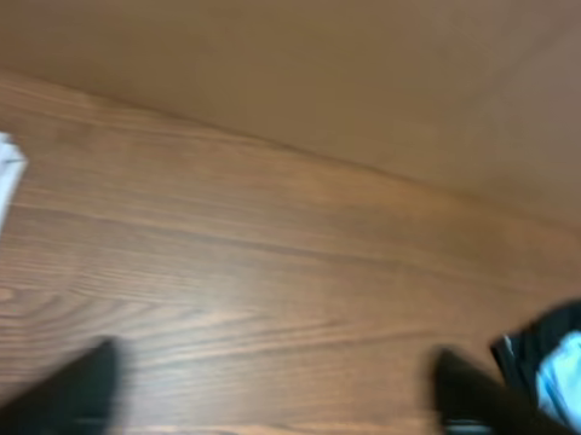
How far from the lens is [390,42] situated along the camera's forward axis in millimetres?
409

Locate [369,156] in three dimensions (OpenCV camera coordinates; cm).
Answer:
(12.4, -9.6, 62.4)

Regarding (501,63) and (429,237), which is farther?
(429,237)

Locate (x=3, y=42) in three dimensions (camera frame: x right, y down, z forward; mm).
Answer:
(-306, -186, 406)

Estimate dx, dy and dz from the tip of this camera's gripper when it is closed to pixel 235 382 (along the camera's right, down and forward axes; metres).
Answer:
(-0.057, 0.148, 0.336)

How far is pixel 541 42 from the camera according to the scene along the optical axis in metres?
0.41

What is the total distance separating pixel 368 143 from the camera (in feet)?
1.94

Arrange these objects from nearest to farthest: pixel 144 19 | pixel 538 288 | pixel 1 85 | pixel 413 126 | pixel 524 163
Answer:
pixel 144 19 → pixel 1 85 → pixel 413 126 → pixel 524 163 → pixel 538 288

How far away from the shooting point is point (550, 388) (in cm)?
62.3

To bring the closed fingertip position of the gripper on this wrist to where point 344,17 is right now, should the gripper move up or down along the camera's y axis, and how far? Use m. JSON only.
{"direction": "up", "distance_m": 0.227}

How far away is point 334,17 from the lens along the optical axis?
0.38 metres

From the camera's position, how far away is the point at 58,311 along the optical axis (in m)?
0.38

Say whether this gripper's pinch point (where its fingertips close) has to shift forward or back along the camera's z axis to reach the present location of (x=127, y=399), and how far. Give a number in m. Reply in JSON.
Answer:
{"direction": "forward", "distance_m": 0.283}

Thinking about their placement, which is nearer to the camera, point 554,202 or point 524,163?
point 524,163

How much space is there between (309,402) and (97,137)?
40.5 cm

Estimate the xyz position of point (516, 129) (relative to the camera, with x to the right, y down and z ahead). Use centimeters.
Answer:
(31.7, -12.3, 55.9)

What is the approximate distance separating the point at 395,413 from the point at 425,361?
0.09 m

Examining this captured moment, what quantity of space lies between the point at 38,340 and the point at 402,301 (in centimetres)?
46.1

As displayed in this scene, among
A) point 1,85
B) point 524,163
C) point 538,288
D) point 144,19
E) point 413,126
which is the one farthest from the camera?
point 538,288

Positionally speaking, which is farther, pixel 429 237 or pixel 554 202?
pixel 554 202

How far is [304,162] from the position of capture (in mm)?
601

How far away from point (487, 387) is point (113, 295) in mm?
405

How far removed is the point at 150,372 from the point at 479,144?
539 millimetres

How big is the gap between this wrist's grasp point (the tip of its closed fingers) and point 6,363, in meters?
0.37

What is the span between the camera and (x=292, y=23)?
387mm

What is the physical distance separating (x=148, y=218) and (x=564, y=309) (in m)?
0.76

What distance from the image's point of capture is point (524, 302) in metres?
0.71
